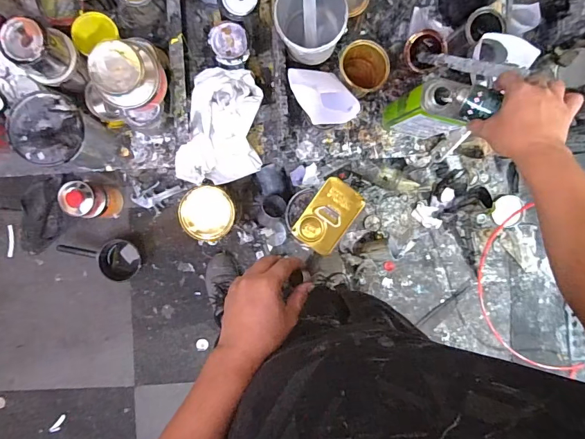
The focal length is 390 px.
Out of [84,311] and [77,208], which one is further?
[84,311]

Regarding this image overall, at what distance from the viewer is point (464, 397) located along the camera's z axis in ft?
1.019

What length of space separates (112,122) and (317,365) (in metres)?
0.626

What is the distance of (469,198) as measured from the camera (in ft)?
4.305

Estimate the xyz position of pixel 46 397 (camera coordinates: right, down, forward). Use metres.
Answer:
(-0.822, 0.594, 1.312)

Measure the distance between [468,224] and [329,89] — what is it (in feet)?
2.725

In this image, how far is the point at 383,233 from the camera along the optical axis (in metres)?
1.369

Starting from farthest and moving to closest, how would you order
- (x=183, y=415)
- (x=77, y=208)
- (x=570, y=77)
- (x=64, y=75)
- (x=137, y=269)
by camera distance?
1. (x=137, y=269)
2. (x=77, y=208)
3. (x=570, y=77)
4. (x=64, y=75)
5. (x=183, y=415)

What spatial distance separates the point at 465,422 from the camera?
291 mm

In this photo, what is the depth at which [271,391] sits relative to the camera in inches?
14.24

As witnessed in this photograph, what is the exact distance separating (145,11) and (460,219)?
1.086 m

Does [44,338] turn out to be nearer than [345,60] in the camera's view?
No

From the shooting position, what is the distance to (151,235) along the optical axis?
131.3 cm

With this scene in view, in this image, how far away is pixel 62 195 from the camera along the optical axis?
3.733 ft

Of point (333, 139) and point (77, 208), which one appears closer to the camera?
point (333, 139)

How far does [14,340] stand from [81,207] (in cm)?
57.8

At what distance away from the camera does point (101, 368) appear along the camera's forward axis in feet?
4.374

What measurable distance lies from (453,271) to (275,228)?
64.6cm

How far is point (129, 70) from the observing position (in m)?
0.586

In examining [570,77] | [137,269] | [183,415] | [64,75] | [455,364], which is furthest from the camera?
[137,269]

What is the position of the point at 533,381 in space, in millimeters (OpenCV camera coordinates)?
(189, 127, 308)

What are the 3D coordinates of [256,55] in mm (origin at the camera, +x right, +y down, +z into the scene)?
(-72, -327, 783)

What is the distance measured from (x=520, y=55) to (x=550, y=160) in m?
0.301
